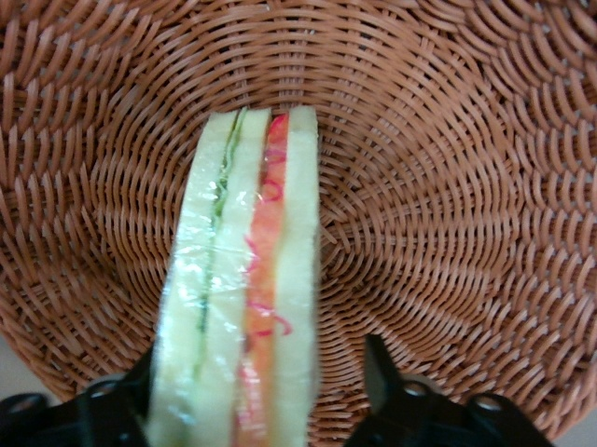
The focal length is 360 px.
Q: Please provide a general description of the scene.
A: A sandwich in clear plastic wrapping, with visible layers of filling, lies in a round woven basket. Two dark gripper fingers enter the view from the bottom edge, one on either side of the sandwich.
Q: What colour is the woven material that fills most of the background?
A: The woven material is brown.
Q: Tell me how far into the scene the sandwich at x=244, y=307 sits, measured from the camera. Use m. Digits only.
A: 0.116
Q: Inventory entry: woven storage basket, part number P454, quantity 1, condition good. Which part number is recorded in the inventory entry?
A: Part number P454.
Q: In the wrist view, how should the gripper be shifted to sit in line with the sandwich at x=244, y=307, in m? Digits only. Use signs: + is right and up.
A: -0.006, 0.035
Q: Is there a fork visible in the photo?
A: No, there is no fork visible in the photo.
